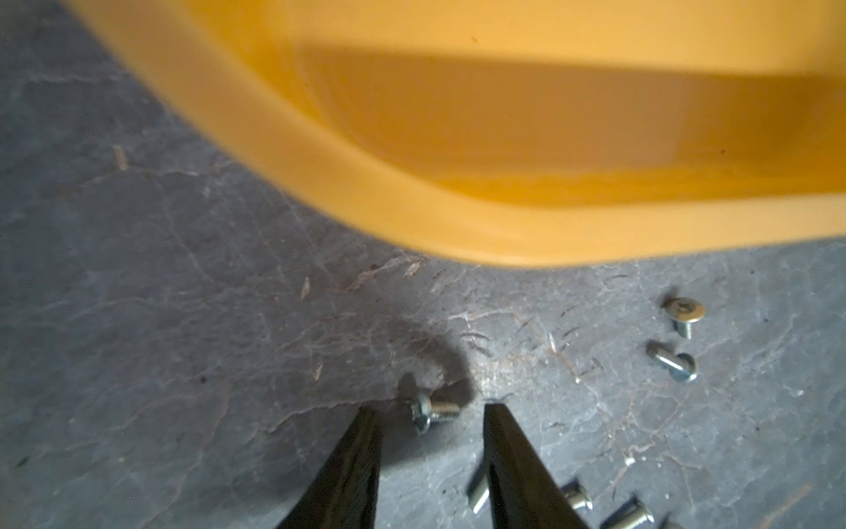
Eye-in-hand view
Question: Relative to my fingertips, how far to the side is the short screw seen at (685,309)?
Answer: 103mm right.

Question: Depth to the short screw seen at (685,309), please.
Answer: 117mm.

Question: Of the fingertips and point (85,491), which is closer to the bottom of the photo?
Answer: Point (85,491).

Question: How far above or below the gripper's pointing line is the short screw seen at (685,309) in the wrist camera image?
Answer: 18mm up.

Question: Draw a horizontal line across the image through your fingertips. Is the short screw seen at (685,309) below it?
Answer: No.

